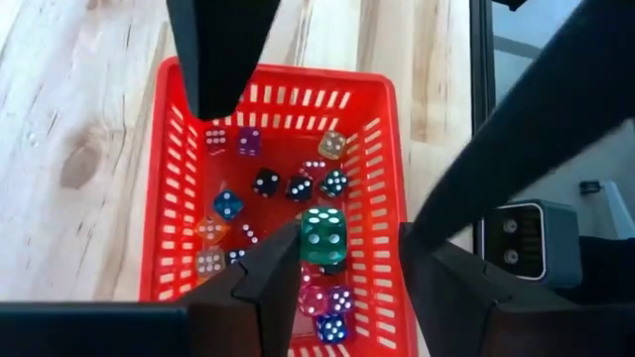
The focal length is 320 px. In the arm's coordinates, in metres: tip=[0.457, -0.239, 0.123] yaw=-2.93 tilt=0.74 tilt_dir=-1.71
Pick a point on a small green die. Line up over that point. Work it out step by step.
Small green die: pixel (322, 228)
Where the gripper would land: (349, 237)
Offset right in the picture ~ -0.013 m
Offset up in the picture ~ 0.001 m
Picture right, in the arm's axes = (cos(yaw), sin(yaw)) = (cos(-2.93), sin(-2.93)) = (-0.978, -0.210)
Picture up, in the arm's axes = (-sin(yaw), cos(yaw)) = (0.210, -0.978)
Move = offset right * picture right + offset up * picture up = -0.013 * (-0.978, -0.210) + 0.001 * (0.210, -0.978) = (0.013, 0.002) m
Goal = tip + move = (0.457, -0.239) + (0.013, 0.002) = (0.470, -0.237) m
Length of the move = sqrt(0.013**2 + 0.002**2) = 0.013 m
Lined up before the move (within 0.02 m)? 0.013 < 0.02, so yes
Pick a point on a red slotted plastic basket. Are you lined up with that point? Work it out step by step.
Red slotted plastic basket: pixel (301, 102)
Where the gripper would land: (349, 237)
Offset right in the picture ~ -0.006 m
Offset up in the picture ~ 0.082 m
Picture right, in the arm's axes = (cos(yaw), sin(yaw)) = (cos(-2.93), sin(-2.93)) = (-0.978, -0.210)
Picture up, in the arm's axes = (-sin(yaw), cos(yaw)) = (0.210, -0.978)
Move = offset right * picture right + offset up * picture up = -0.006 * (-0.978, -0.210) + 0.082 * (0.210, -0.978) = (0.023, -0.079) m
Goal = tip + move = (0.457, -0.239) + (0.023, -0.079) = (0.480, -0.318) m
Length of the move = sqrt(0.023**2 + (-0.079)**2) = 0.082 m
Lined up (within 0.02 m)? 0.082 >= 0.02, so no
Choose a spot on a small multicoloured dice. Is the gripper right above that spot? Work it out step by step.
Small multicoloured dice: pixel (250, 133)
Where the gripper would land: (349, 237)
Offset right in the picture ~ -0.031 m
Offset up in the picture ~ 0.071 m
Picture right, in the arm's axes = (cos(yaw), sin(yaw)) = (cos(-2.93), sin(-2.93)) = (-0.978, -0.210)
Picture up, in the arm's axes = (-sin(yaw), cos(yaw)) = (0.210, -0.978)
Move = offset right * picture right + offset up * picture up = -0.031 * (-0.978, -0.210) + 0.071 * (0.210, -0.978) = (0.045, -0.063) m
Goal = tip + move = (0.457, -0.239) + (0.045, -0.063) = (0.502, -0.302) m
Length of the move = sqrt(0.045**2 + (-0.063)**2) = 0.077 m
Lined up (within 0.02 m)? 0.077 >= 0.02, so no
